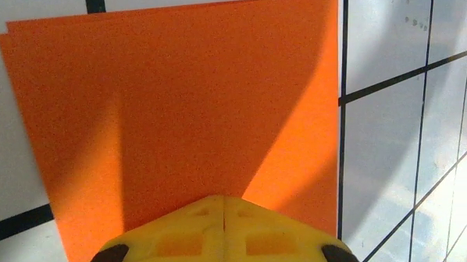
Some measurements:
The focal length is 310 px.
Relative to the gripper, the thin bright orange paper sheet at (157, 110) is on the left.
